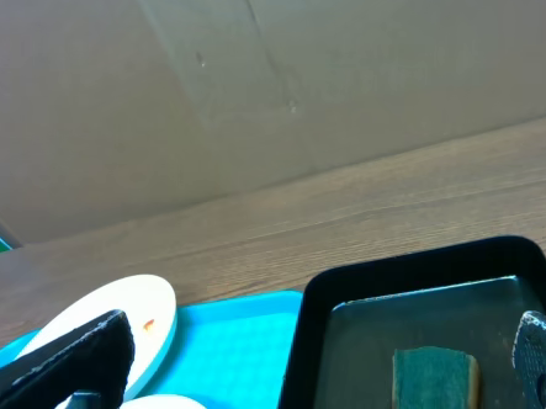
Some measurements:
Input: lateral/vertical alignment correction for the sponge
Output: Translate 6.8 cm right and 13.3 cm down.
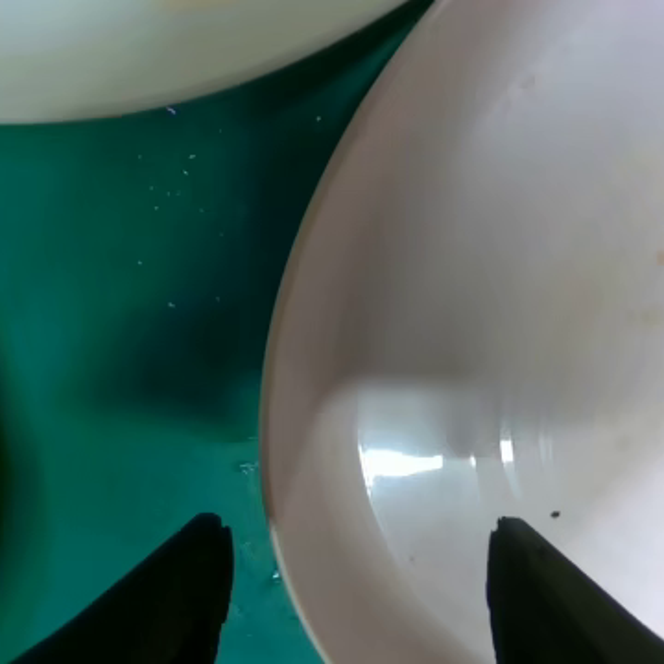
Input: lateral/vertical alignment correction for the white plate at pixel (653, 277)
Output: Translate 5.0 cm right and 3.6 cm up.
